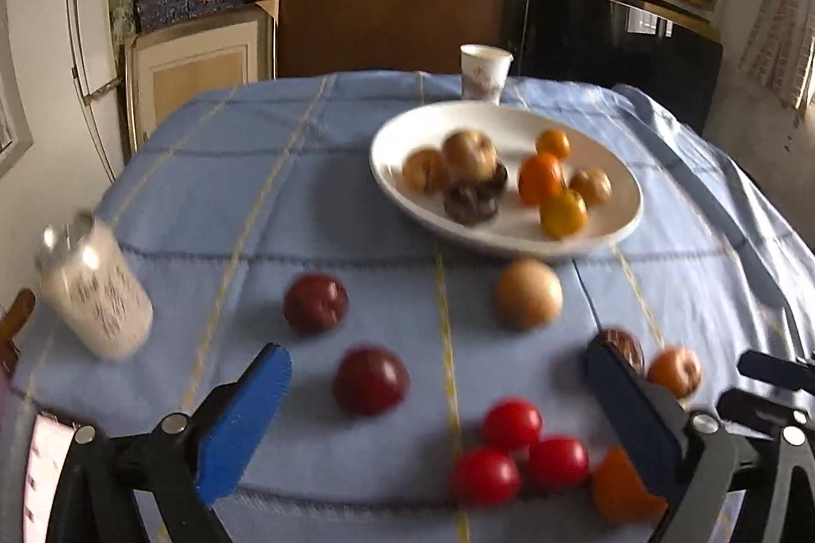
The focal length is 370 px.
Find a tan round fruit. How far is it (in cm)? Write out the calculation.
Position in the image: (529, 298)
Edge pixels: (519, 260), (536, 327)
Size in the image = √((536 - 519)² + (327 - 260)²) = 69 px
Actual size ≈ 4.4 cm
Depth = focal length · actual size / size in the image = 370 · 4.4 / 69 = 23.6 cm
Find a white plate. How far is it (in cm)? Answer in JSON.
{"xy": [509, 133], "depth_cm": 41.5}
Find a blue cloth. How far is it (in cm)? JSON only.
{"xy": [254, 187], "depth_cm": 32.1}
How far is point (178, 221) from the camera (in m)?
0.276
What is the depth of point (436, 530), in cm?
13.7
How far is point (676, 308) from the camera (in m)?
0.253
